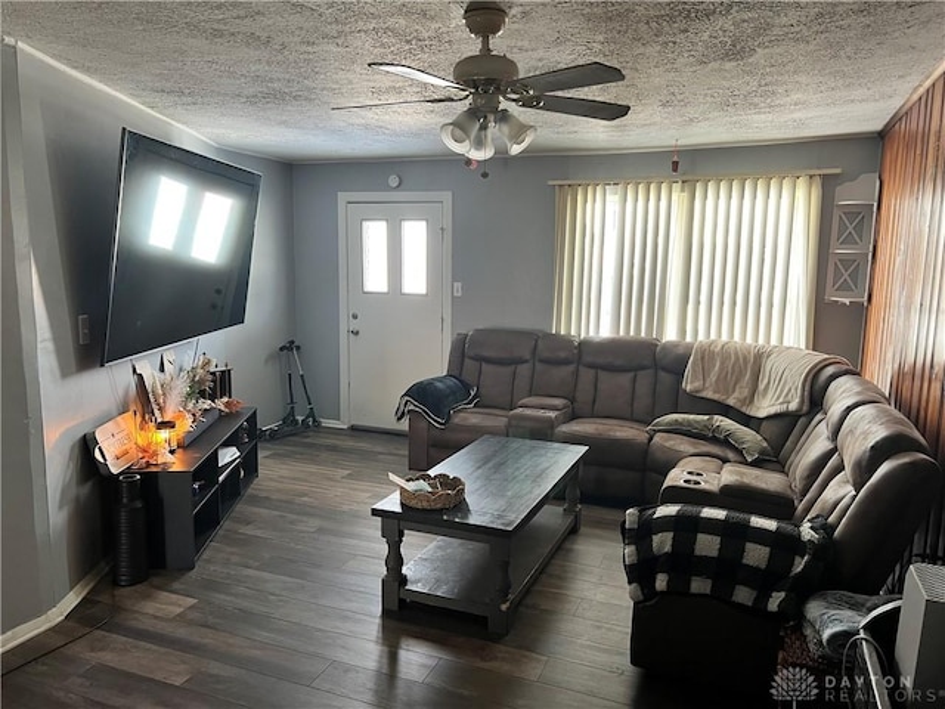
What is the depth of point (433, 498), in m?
2.840
